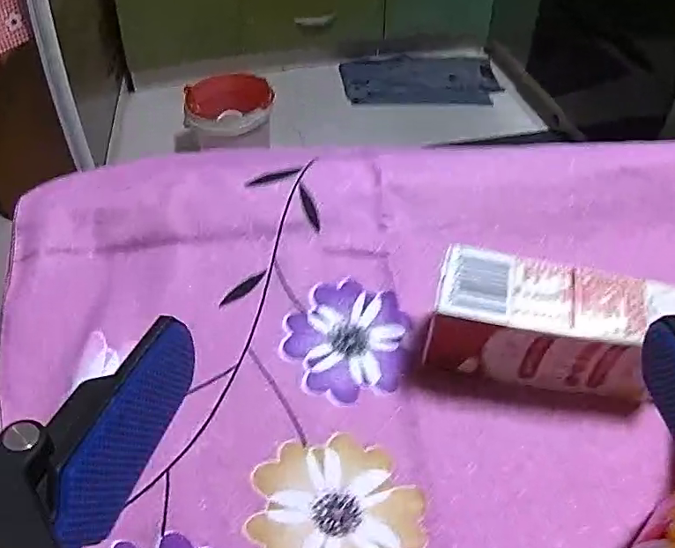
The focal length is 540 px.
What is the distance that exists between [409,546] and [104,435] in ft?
0.518

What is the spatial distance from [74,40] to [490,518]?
4.356ft

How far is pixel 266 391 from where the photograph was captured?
24.7 cm

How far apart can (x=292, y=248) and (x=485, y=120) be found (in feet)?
4.697

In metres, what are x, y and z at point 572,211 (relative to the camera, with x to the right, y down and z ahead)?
(0.137, -0.034, 0.296)

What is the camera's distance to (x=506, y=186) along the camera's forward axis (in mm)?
306

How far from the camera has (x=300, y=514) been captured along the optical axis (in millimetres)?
211

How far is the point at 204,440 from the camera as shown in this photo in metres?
0.231

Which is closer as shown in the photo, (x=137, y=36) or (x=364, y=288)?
(x=364, y=288)

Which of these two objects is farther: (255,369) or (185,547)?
(255,369)

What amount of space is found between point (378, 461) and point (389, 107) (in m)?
1.510

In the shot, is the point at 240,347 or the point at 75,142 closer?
the point at 240,347

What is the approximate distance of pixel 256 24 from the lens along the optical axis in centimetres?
157.5

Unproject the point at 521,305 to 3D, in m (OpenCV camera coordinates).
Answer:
(0.073, 0.014, 0.211)

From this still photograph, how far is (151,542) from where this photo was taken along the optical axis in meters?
0.201

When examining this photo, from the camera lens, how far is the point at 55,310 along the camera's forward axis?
266mm

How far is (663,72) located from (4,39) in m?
1.419

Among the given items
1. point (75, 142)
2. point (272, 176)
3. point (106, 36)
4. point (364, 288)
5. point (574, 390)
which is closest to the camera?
point (574, 390)

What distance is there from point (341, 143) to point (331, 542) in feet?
4.522

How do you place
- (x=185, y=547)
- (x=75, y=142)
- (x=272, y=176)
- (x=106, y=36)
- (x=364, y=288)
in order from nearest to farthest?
1. (x=185, y=547)
2. (x=364, y=288)
3. (x=272, y=176)
4. (x=75, y=142)
5. (x=106, y=36)

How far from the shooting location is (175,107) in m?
1.650

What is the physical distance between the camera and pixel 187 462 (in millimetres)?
225

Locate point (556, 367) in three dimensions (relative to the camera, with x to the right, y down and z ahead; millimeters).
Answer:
(95, 44, 225)
